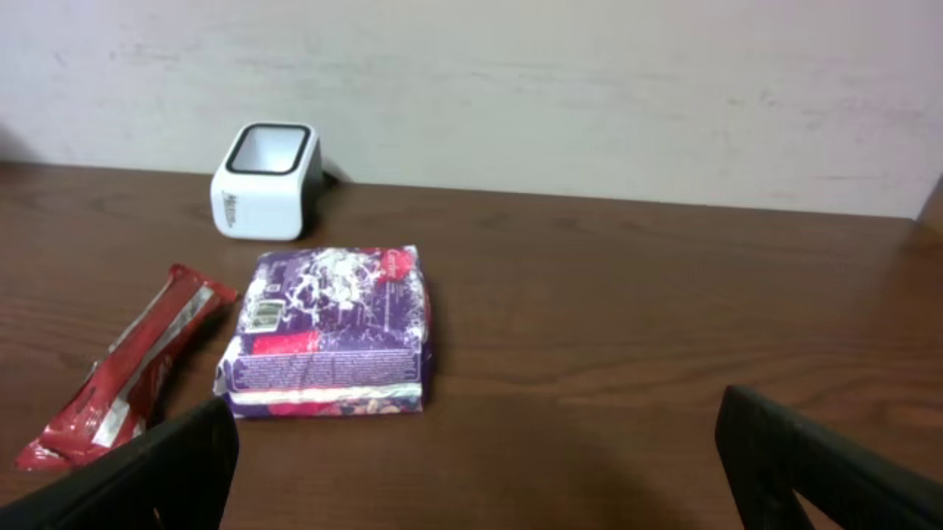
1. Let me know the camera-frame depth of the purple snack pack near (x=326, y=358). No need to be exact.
Roughly 11 inches.
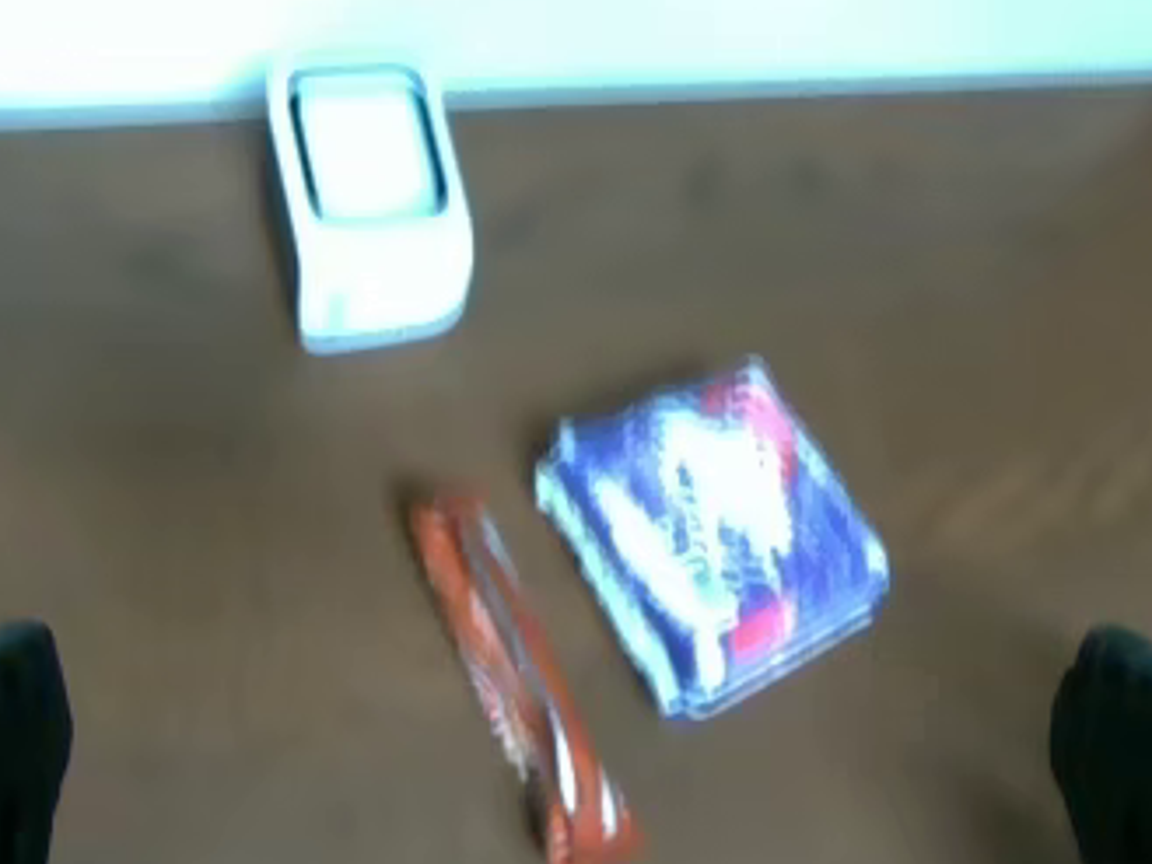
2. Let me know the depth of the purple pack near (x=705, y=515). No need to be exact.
Roughly 20 inches.
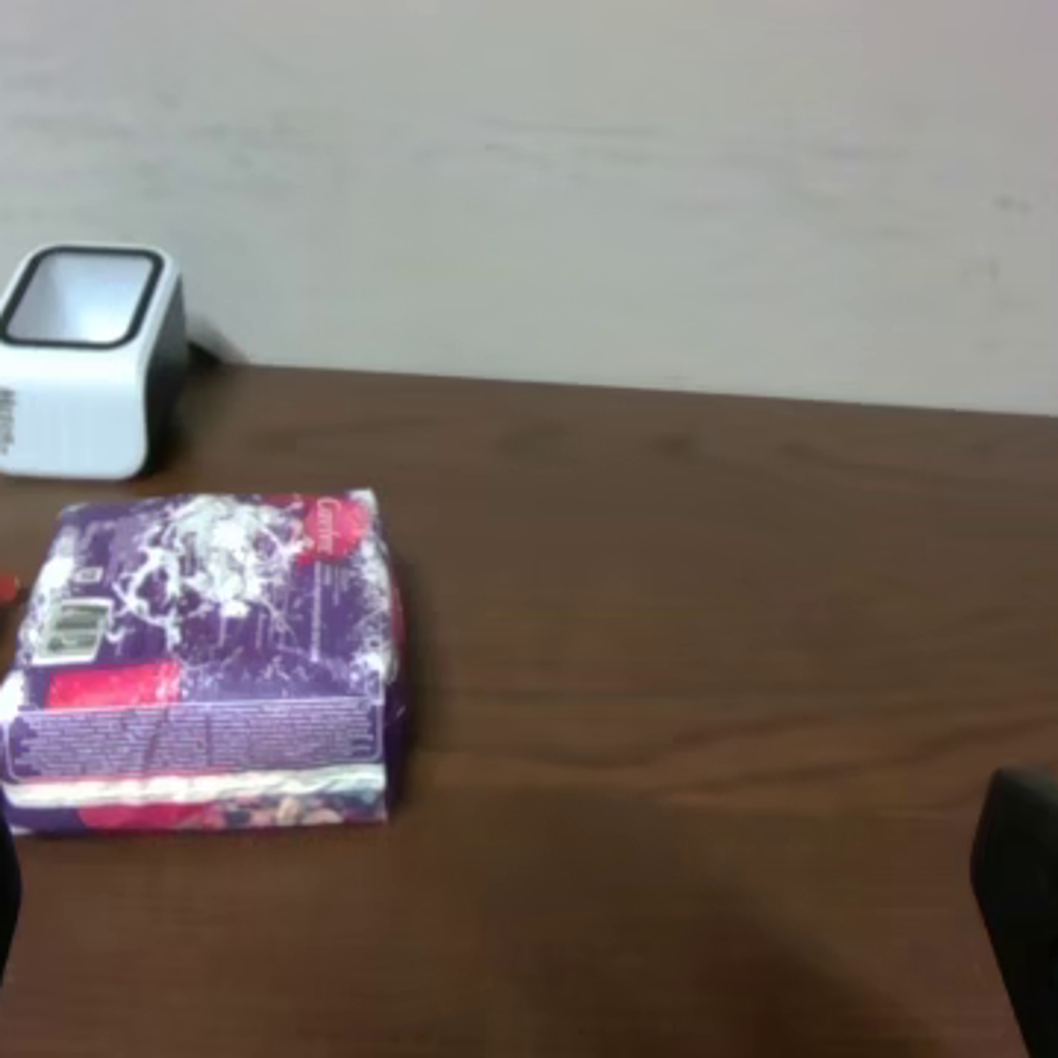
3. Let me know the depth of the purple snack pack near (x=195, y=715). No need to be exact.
Roughly 11 inches.
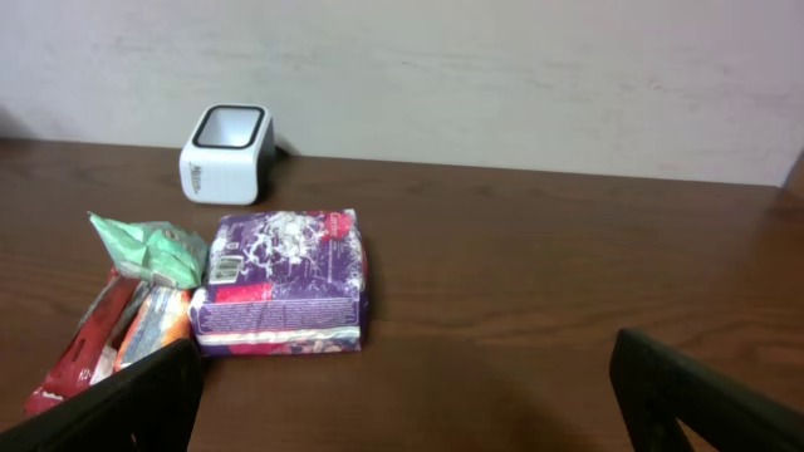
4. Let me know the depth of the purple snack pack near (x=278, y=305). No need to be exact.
Roughly 11 inches.
